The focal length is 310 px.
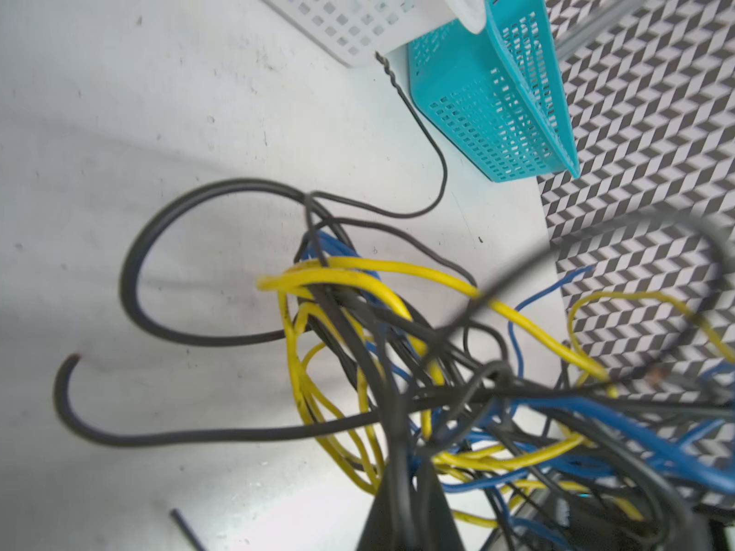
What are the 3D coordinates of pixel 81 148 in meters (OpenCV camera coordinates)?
(-0.115, -0.047, 0.145)

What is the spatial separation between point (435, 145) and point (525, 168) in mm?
135

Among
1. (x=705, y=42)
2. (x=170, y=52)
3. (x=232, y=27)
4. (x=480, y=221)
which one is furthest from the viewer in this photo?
(x=705, y=42)

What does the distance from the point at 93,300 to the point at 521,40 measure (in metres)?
0.627

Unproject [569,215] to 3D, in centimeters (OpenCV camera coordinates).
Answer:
(43.7, -12.0, 62.7)

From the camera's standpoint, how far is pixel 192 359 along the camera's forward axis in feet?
0.483

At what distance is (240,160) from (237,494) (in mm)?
164

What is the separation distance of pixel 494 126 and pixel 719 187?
17.82 inches

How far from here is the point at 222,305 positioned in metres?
0.162

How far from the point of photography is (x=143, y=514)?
12.1 cm

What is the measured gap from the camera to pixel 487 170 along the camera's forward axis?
423 mm

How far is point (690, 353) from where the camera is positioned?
1.518ft

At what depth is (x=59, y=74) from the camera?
14.8cm

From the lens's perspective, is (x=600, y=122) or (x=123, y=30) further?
(x=600, y=122)

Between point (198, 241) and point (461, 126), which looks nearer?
point (198, 241)

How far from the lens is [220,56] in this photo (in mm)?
203

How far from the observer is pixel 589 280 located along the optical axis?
1.928ft

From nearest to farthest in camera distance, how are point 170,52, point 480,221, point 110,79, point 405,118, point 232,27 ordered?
point 110,79, point 170,52, point 232,27, point 405,118, point 480,221

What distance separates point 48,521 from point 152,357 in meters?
0.054

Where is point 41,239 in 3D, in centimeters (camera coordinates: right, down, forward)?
(-11.8, -1.1, 12.9)

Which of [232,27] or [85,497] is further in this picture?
[232,27]

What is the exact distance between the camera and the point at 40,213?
13.1cm

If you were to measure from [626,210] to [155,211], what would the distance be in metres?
0.722
